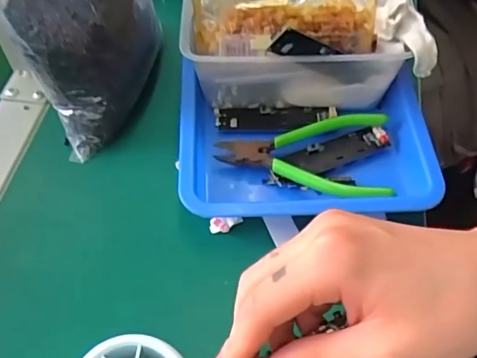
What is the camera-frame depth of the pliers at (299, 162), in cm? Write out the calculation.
Edges: (215, 155), (389, 144)
Physical size across the view ≈ 12.3 cm
Size in the image = √((389 - 215)² + (155 - 144)²) = 174 px
Focal length ≈ 500 px
Depth = focal length × physical size / size in the image = 500 × 12.3 / 174 = 35.3 cm
